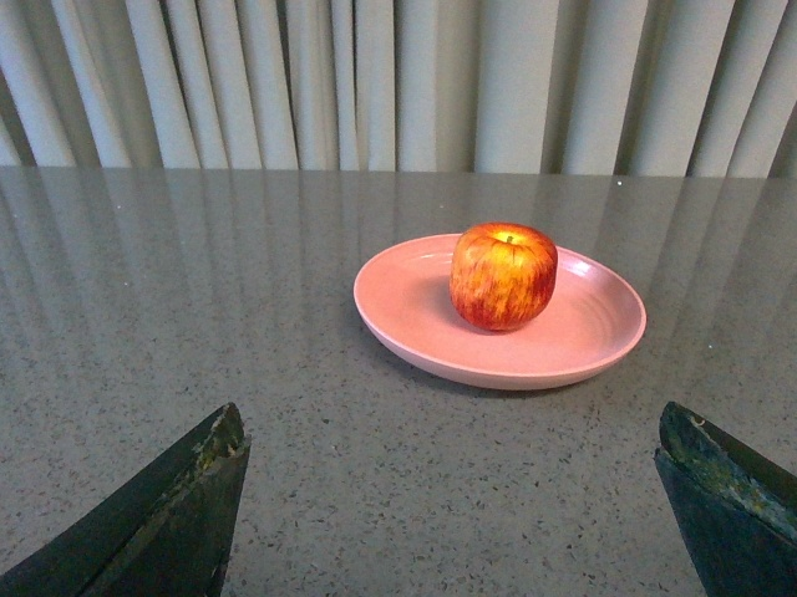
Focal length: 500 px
Q: How much jaw opening does the apple require? Roughly is fine.
A: Approximately 65 mm.
Q: How far is the plate from where the picture was taken? Roughly is fine.
A: Approximately 343 mm.
Q: In three-dimensional space, how far apart are the plate at column 593, row 320 and the apple at column 504, row 261? Roughly is fine.
A: Straight line: 92 mm.
